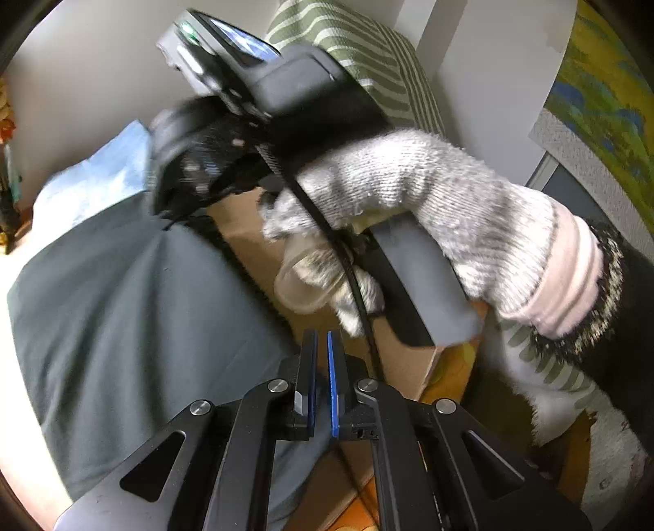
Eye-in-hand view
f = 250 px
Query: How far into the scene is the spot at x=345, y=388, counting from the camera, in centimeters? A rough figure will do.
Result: 8 centimeters
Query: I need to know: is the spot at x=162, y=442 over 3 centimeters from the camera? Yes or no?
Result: yes
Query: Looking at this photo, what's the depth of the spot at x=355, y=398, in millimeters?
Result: 77 millimeters
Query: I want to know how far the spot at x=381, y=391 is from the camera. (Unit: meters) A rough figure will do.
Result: 0.08 meters
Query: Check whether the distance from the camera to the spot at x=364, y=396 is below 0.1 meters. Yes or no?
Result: yes
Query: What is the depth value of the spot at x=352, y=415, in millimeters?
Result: 70 millimeters
